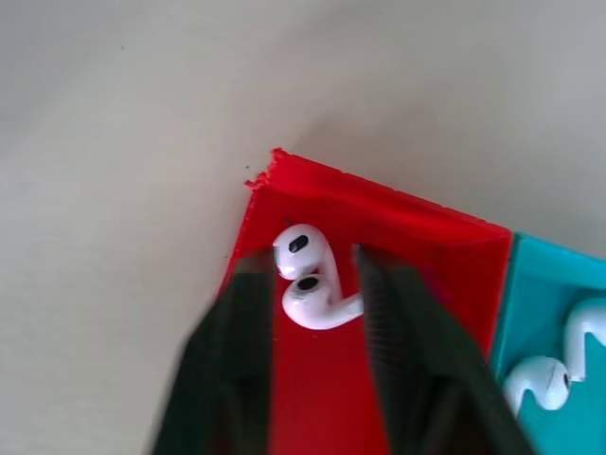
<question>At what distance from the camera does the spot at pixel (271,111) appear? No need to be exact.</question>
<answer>That's 13cm.</answer>
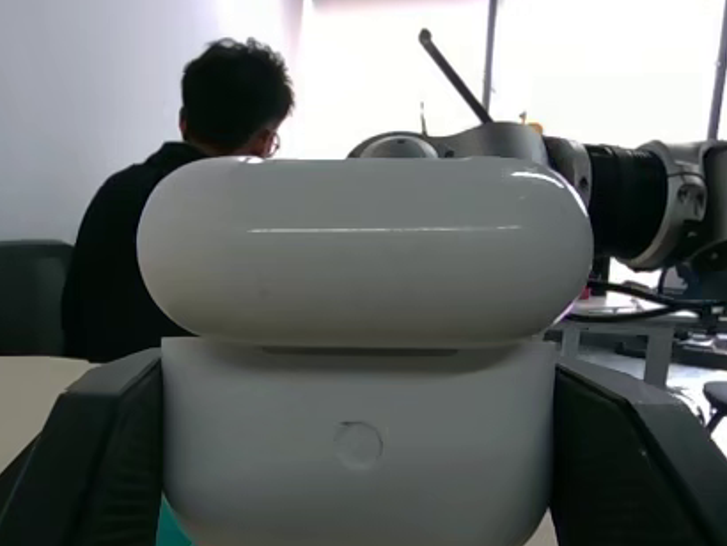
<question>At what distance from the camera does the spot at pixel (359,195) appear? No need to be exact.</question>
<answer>That's 8cm.</answer>
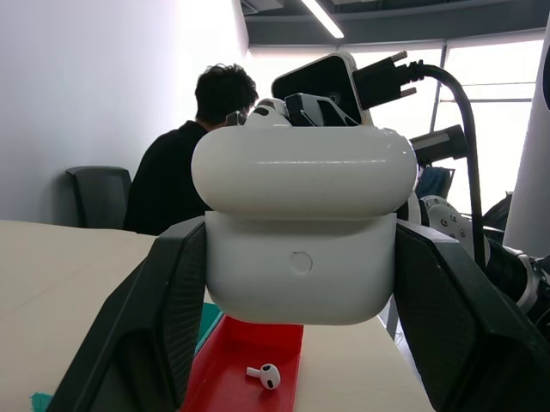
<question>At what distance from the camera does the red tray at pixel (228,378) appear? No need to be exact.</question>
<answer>That's 31cm.</answer>
